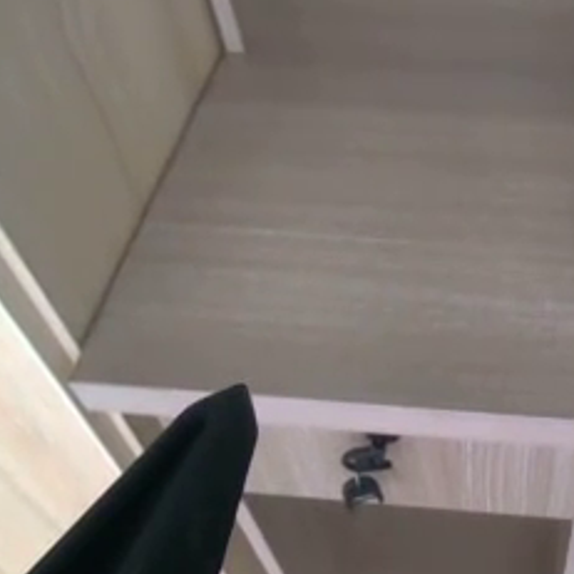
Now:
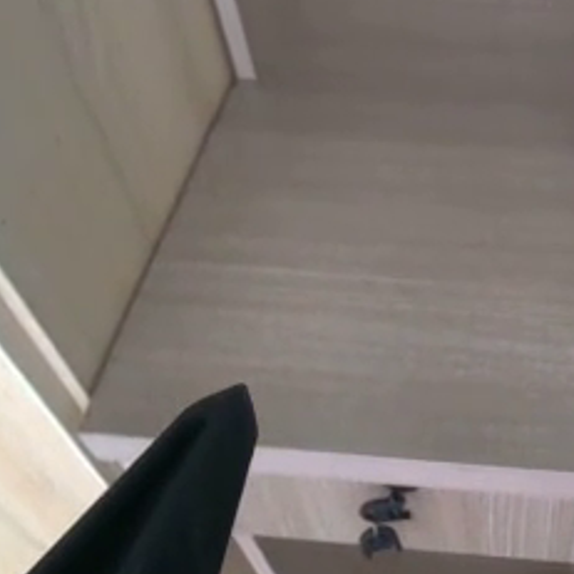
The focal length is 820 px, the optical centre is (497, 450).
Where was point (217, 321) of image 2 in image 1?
[204, 278]
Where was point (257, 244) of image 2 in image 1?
[243, 206]
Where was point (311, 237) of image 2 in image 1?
[296, 200]
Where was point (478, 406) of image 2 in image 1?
[454, 356]
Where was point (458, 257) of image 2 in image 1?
[437, 218]
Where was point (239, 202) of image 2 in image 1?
[226, 167]
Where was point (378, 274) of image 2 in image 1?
[360, 234]
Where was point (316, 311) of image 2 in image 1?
[300, 269]
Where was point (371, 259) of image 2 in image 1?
[353, 220]
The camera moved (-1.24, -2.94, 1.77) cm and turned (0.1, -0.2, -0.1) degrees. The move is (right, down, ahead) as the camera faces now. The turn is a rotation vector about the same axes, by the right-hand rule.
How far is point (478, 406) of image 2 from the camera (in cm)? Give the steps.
Same point in image 1: (454, 356)
Lens distortion: small
Without the rotation = (454, 356) rotated by (-0.1, 0.2, 0.1) degrees = (457, 357)
Shift in y = 357 − 406 = -49 px
Pixels from centre = 357 − 450 = -93 px
Depth = (focal length × move down − pixels from centre × move ahead) / shift = (820 × (-2.94) − (-93) × 1.77) / (-49) = (-2410.8 − (-164.61)) / (-49) = -2246.19 / (-49) = 45.8 cm
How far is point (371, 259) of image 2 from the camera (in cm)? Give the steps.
Same point in image 1: (353, 220)
Lens distortion: small
Without the rotation = (353, 220) rotated by (-0.1, 0.2, 0.1) degrees = (356, 221)
Shift in y = 221 − 259 = -38 px
Pixels from centre = 221 − 450 = -229 px
Depth = (focal length × move down − pixels from centre × move ahead) / shift = (820 × (-2.94) − (-229) × 1.77) / (-38) = (-2410.8 − (-405.33)) / (-38) = -2005.47 / (-38) = 52.8 cm
